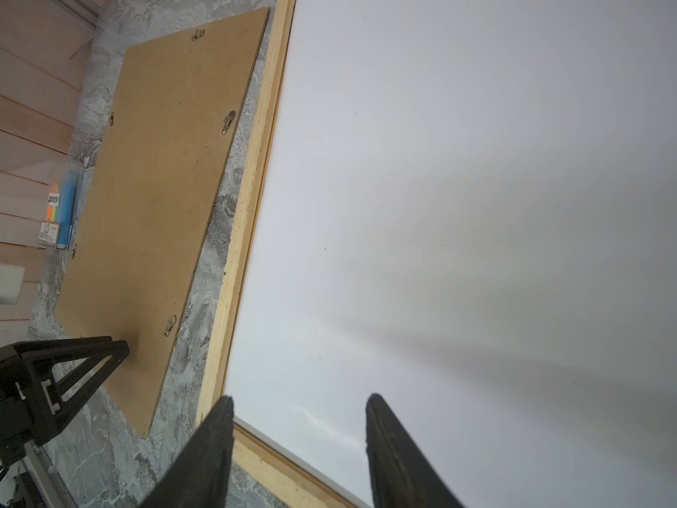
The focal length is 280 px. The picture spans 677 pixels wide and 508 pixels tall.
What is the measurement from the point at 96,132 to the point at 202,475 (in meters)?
0.555

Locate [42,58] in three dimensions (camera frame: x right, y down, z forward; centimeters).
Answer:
(-55.9, -34.8, 45.4)

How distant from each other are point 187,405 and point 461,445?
215 millimetres

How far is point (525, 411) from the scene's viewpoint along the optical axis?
14.3 cm

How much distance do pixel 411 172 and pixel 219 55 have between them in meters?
0.248

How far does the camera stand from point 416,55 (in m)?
0.188

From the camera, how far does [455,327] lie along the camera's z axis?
15.9cm

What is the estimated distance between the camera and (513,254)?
15.2 cm

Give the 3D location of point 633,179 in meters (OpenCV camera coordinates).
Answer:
(0.122, -0.030, 0.138)

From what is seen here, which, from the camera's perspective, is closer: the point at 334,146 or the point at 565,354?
the point at 565,354

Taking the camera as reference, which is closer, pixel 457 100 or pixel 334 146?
pixel 457 100

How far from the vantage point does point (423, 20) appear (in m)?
0.188

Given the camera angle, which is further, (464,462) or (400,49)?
(400,49)

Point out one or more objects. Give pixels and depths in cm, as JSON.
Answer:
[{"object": "backing board", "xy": [158, 198], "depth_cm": 29.9}]

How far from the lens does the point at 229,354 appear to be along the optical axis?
0.704 feet

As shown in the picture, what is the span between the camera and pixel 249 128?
9.74 inches

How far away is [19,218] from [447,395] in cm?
74.0

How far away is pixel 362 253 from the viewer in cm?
18.6
